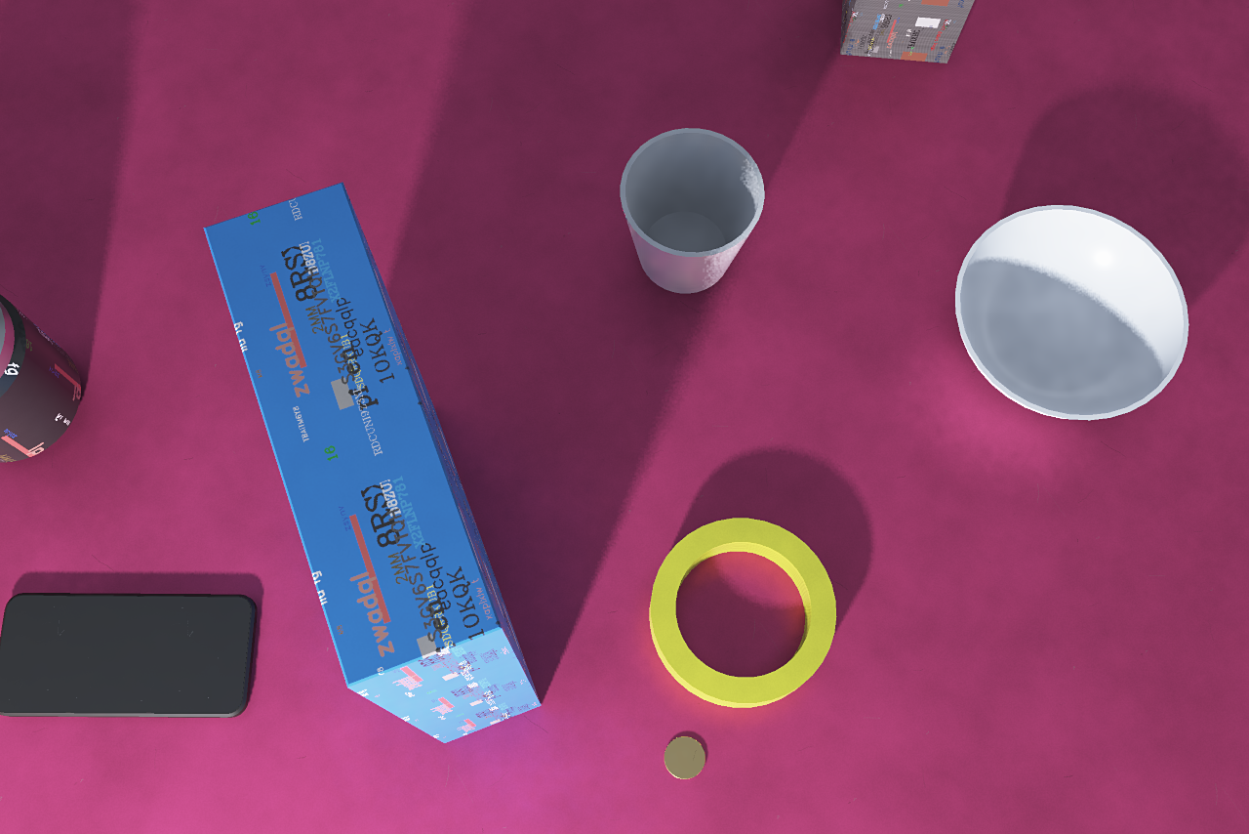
The bowl at [1071, 312] is at a depth of 0.785 m.
Pixel [799, 414] is at a depth of 0.766 m.
The box at [368, 470] is at a depth of 0.466 m.
